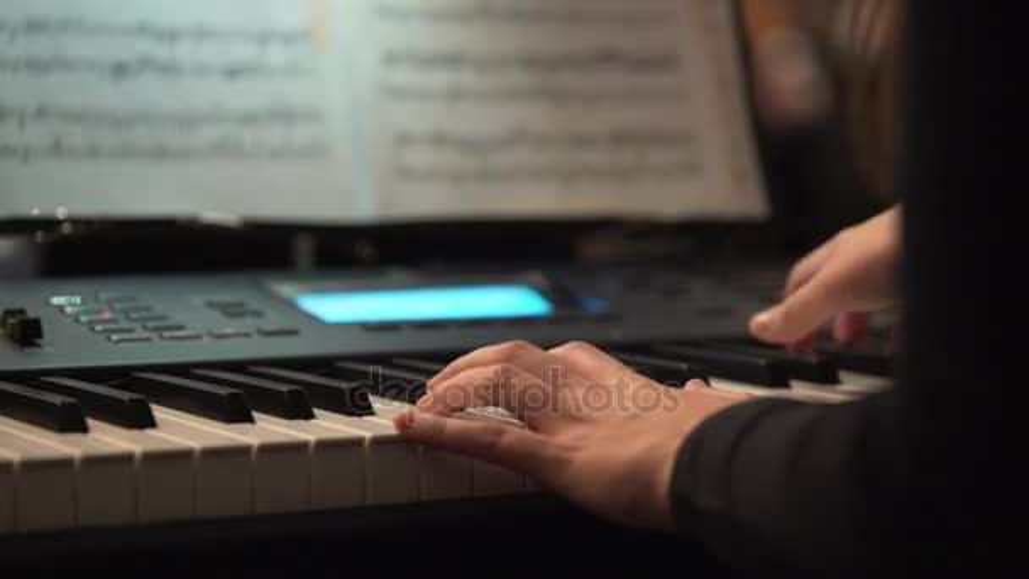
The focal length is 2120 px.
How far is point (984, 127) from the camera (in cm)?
69.8
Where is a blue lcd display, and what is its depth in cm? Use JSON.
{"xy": [423, 305], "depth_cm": 110.3}
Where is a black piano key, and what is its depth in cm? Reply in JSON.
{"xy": [730, 364], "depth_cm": 101.1}
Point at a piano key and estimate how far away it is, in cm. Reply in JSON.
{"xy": [264, 459], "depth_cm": 82.2}
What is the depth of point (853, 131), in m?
1.53
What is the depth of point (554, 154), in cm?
123.9
